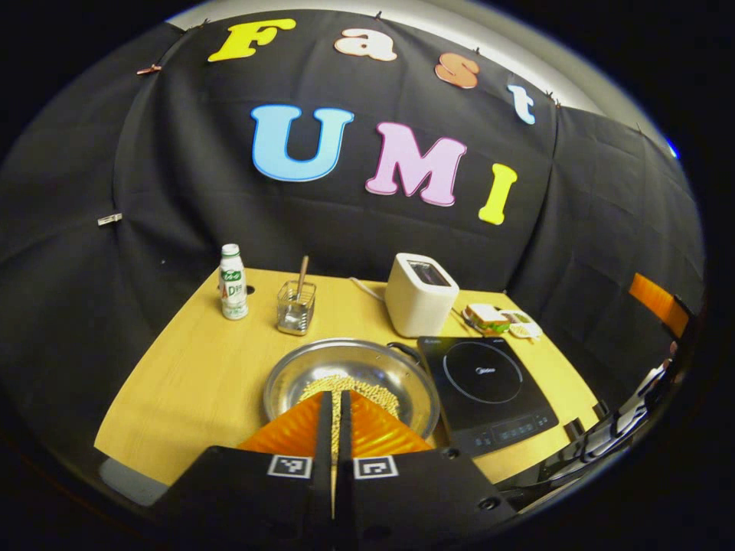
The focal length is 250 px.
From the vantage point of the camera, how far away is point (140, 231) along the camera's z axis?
0.602 m

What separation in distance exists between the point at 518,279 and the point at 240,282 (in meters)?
1.224

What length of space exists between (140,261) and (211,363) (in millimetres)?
677

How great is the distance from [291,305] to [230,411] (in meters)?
0.283

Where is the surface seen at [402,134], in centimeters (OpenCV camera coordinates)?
(13.6, -55.1, 71.2)

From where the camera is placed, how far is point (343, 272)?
2.892 feet

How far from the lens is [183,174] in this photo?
0.588 m

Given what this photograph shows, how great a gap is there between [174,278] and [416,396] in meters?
0.915

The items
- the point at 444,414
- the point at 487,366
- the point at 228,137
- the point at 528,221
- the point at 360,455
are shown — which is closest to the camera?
the point at 360,455

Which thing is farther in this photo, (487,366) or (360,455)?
(487,366)

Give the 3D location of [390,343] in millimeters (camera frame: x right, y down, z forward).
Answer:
(55, 178, 543)

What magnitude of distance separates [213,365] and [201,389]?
68 millimetres

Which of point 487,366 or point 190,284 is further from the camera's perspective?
point 190,284

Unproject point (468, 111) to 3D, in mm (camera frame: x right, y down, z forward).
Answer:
(425, -725, 693)

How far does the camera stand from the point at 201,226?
687mm

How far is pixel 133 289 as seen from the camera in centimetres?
63.7

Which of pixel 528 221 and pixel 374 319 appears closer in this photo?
pixel 374 319

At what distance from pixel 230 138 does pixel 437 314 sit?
864 mm

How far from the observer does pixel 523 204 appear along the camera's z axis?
0.927m

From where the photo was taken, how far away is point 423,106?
0.667 m

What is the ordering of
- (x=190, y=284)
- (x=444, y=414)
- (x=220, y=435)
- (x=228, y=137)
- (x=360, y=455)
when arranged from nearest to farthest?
(x=360, y=455)
(x=220, y=435)
(x=444, y=414)
(x=228, y=137)
(x=190, y=284)

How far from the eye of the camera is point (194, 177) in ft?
1.997

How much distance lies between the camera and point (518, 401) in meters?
0.359
